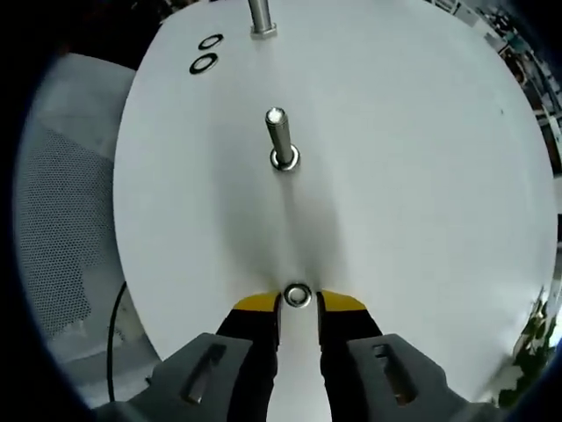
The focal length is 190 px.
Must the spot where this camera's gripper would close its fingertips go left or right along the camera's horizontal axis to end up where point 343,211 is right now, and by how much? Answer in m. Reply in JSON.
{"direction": "right", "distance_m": 0.026}

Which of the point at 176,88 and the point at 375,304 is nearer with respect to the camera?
the point at 375,304

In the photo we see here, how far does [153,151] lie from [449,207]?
282 millimetres

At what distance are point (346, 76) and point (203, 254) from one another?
0.644ft

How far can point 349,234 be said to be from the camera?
0.409 ft

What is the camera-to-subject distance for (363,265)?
12.3cm

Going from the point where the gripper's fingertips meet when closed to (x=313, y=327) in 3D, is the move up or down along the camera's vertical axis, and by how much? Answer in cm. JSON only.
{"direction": "down", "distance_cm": 3.4}

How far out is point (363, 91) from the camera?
0.426 feet

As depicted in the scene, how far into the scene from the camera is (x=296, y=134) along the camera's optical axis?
0.130 metres

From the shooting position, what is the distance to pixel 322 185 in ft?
0.417

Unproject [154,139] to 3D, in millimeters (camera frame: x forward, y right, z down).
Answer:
(138, -137, -73)

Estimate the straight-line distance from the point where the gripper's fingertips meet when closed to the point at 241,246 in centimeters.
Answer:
5.5

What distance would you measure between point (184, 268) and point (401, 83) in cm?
26.8

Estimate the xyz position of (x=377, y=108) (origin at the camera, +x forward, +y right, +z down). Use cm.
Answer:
(12.9, 7.4, -8.8)

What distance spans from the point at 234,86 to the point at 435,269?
243 millimetres

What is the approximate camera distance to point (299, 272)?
0.125 metres

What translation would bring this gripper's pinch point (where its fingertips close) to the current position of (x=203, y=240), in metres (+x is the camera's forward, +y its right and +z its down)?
(0.002, -0.078, -0.033)

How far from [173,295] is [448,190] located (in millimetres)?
265

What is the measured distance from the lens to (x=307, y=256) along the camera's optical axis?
0.125 m

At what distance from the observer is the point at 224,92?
0.136m

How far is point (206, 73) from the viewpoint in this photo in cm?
13.9

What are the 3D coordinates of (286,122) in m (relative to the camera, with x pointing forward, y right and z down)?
(0.072, -0.002, -0.038)

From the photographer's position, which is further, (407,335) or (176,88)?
(176,88)

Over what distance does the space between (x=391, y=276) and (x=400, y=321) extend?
0.048 metres
